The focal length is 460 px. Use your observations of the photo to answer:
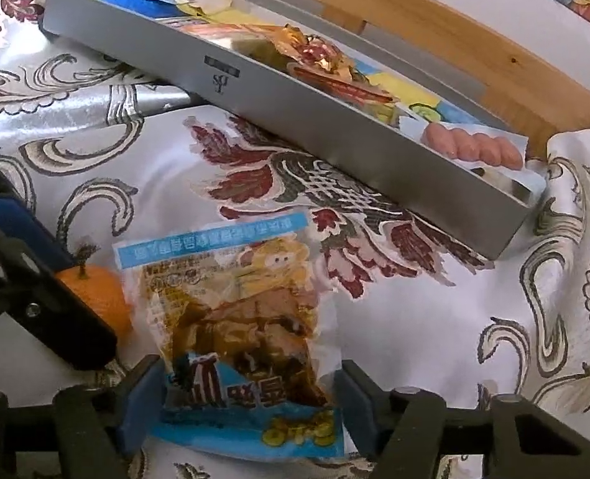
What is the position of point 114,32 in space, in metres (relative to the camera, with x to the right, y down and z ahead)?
(-0.114, -0.137, 0.266)

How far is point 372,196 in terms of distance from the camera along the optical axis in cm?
23.7

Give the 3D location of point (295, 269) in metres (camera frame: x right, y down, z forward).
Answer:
(0.000, 0.010, 0.153)

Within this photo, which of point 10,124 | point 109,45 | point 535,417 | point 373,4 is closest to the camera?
point 535,417

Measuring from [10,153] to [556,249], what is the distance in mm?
268

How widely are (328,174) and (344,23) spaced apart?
0.292 m

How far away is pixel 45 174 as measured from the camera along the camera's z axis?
18.3cm

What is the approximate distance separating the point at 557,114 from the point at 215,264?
0.407 meters

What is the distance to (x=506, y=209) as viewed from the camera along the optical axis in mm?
221

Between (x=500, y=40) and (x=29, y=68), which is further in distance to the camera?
(x=500, y=40)

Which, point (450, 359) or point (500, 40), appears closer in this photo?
point (450, 359)

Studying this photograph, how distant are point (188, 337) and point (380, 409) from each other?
6.7cm

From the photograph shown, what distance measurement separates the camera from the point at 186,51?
9.87 inches

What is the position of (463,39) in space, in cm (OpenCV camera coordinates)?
(17.3, -20.1, 41.7)

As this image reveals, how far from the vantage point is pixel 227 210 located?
0.676 feet

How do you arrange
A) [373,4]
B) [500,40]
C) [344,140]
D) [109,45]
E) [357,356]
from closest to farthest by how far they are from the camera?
[357,356]
[344,140]
[109,45]
[500,40]
[373,4]

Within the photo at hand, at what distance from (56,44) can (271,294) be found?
0.287 metres

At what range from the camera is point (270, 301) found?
14.5 centimetres

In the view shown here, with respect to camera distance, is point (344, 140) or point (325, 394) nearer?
point (325, 394)

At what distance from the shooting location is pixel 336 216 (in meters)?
0.207

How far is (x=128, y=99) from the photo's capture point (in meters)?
0.242

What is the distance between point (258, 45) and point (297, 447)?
0.253 metres

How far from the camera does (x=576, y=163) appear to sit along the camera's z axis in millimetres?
280
